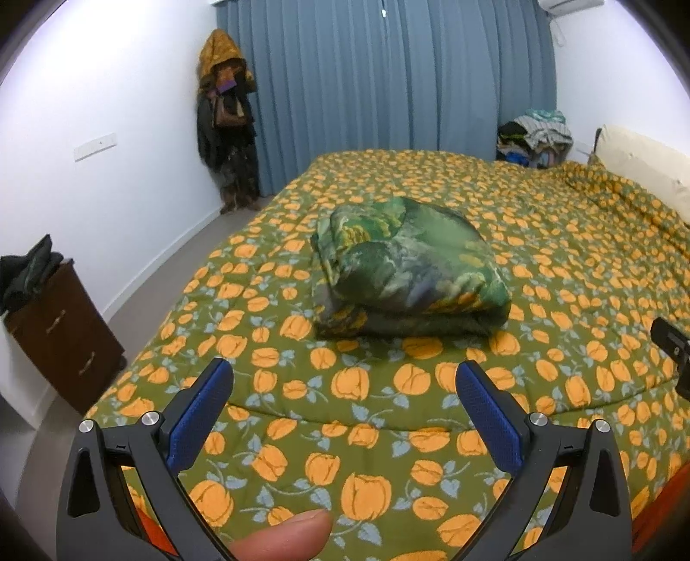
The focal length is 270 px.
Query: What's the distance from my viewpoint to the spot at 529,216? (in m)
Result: 0.685 m.
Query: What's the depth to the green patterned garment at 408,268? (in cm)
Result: 30.6 cm.
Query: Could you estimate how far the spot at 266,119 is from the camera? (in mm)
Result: 2037 mm.
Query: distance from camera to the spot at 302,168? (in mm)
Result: 2299 mm.
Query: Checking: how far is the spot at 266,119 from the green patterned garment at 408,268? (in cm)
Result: 243.2 cm.
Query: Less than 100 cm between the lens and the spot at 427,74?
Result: No.
